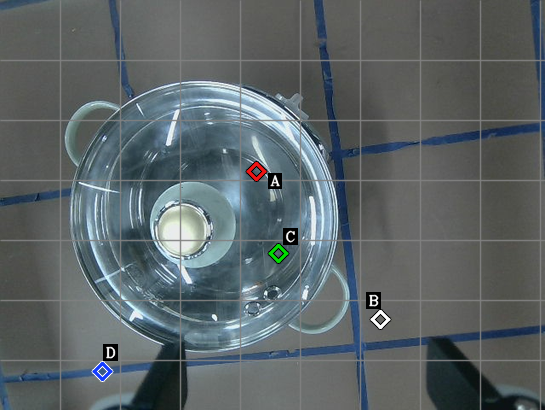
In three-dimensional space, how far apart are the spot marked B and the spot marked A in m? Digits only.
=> 0.254
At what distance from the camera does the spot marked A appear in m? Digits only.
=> 0.366
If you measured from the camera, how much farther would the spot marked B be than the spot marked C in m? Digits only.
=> 0.121
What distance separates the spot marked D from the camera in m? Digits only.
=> 0.518
